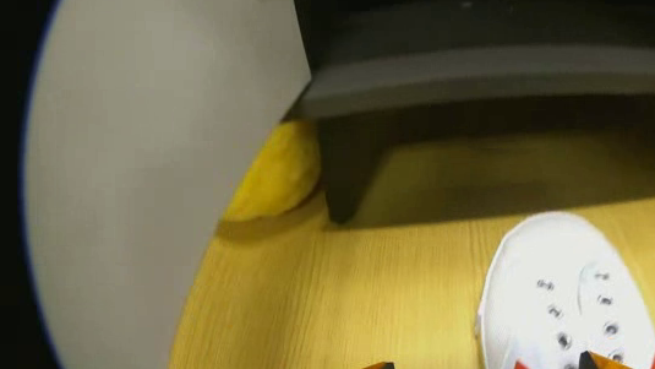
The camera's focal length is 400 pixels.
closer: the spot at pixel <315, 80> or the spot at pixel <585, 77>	spot at pixel <585, 77>
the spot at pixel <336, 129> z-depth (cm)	24.3
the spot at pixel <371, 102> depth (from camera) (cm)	19.0
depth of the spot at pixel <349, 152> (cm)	25.7
